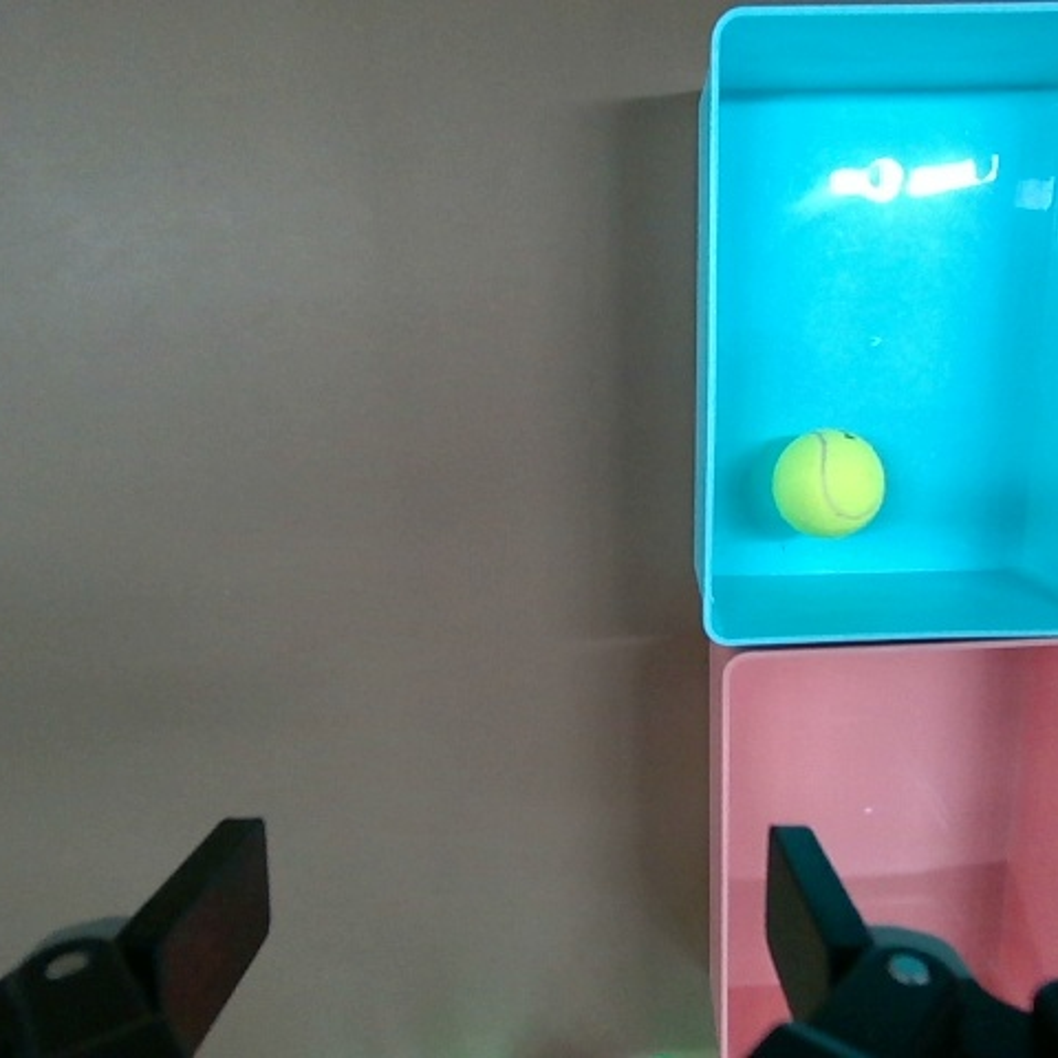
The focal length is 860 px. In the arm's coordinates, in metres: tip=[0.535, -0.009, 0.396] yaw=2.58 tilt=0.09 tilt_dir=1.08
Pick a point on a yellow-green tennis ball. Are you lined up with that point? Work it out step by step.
Yellow-green tennis ball: pixel (829, 481)
Where the gripper would land: (554, 501)
Offset right in the image ≈ 0.161 m
Offset up in the image ≈ 0.021 m
Image right, in the arm's axes = (cos(yaw), sin(yaw)) = (cos(2.58), sin(2.58)) = (-0.846, 0.533)
Image up, in the arm's axes = (-sin(yaw), cos(yaw)) = (-0.533, -0.846)
Move = offset right * image right + offset up * image up = 0.161 * (-0.846, 0.533) + 0.021 * (-0.533, -0.846) = (-0.147, 0.068) m
New position = tip + move = (0.535, -0.009) + (-0.147, 0.068) = (0.388, 0.059) m
Length of the move = sqrt((-0.147)^2 + 0.068^2) = 0.162 m
Lined up (within 0.02 m)? 0.162 >= 0.02, so no
